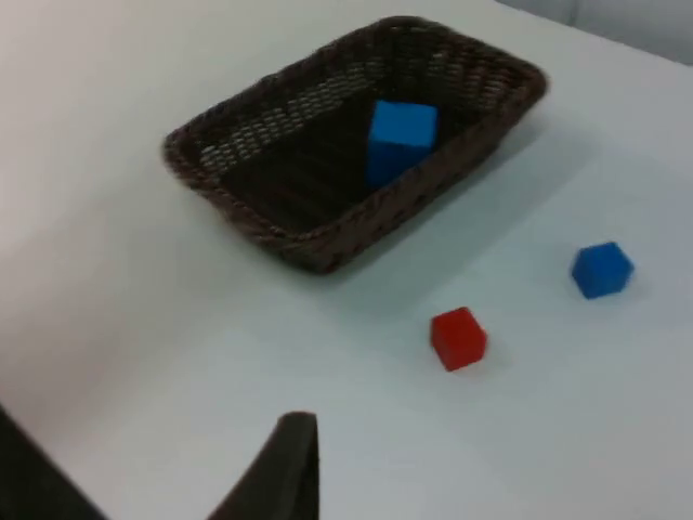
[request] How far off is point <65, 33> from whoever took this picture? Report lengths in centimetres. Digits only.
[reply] 78.5
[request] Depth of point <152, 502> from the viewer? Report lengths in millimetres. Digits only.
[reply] 405
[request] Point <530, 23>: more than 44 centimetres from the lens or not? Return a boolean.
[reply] True
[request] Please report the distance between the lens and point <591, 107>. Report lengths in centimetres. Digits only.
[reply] 65.2
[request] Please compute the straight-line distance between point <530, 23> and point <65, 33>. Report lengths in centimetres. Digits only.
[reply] 54.1
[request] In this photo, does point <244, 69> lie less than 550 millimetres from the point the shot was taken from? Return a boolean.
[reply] False
